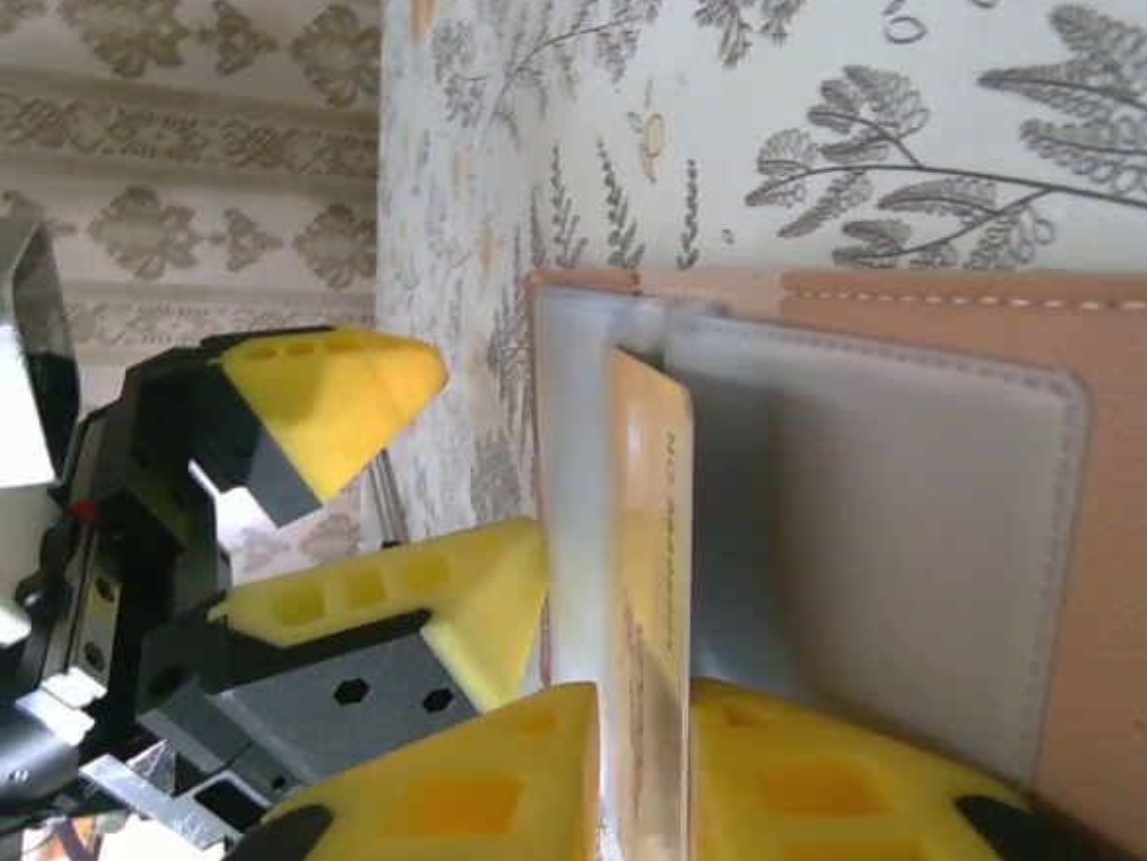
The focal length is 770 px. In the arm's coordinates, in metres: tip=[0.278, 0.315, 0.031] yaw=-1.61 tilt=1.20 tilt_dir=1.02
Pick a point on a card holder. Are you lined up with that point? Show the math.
Card holder: pixel (881, 506)
Going straight down, the gripper lands at: (790, 691)
Gap right in the image ≈ 0.019 m
Gap up in the image ≈ 0.026 m
Image right, in the arm's axes = (cos(yaw), sin(yaw)) = (cos(-1.61), sin(-1.61)) = (-0.039, -0.999)
Image up, in the arm's axes = (-sin(yaw), cos(yaw)) = (0.999, -0.039)
Move = gap right · image right + gap up · image up = 0.019 · (-0.039, -0.999) + 0.026 · (0.999, -0.039) = (0.025, -0.020) m
New position = tip + move = (0.278, 0.315) + (0.025, -0.020) = (0.303, 0.295) m
Length of the move = √(0.025² + (-0.020)²) = 0.032 m
Lined up (within 0.02 m)? 0.032 ≥ 0.02, so no
